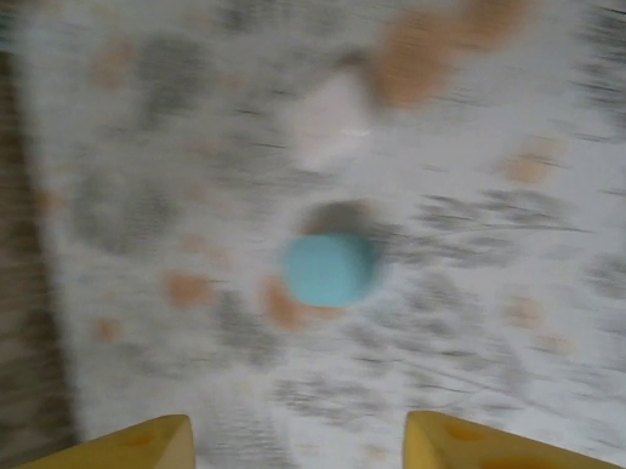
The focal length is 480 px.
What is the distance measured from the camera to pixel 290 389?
0.329 meters

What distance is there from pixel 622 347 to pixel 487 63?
0.423 feet

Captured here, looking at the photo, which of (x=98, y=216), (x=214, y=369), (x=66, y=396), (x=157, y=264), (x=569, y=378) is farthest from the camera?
(x=66, y=396)

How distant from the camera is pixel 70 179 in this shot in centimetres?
58.8

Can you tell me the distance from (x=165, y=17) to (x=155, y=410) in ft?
1.251

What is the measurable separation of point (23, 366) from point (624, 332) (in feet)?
2.577

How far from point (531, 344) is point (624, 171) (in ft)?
0.262

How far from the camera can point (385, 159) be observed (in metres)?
0.254

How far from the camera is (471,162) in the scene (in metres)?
0.220

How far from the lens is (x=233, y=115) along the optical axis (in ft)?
1.115

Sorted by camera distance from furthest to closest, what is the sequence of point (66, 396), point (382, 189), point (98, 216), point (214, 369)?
point (66, 396), point (98, 216), point (214, 369), point (382, 189)

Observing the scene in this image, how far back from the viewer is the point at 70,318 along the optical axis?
2.151ft

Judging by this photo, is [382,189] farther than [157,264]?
No

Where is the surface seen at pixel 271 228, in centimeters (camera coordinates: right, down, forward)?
(-2.9, -0.4, 32.4)

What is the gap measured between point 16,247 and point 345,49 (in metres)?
0.666

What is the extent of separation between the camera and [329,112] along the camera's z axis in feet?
0.816

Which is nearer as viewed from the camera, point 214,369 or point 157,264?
point 214,369

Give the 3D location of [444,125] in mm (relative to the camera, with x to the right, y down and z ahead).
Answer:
(62, -51, 228)

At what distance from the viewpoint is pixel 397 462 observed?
269 millimetres

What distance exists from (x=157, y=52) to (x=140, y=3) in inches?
2.10

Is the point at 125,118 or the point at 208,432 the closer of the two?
the point at 208,432

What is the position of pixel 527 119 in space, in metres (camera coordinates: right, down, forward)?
(0.089, -0.048, 0.202)

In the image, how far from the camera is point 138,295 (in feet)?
1.592
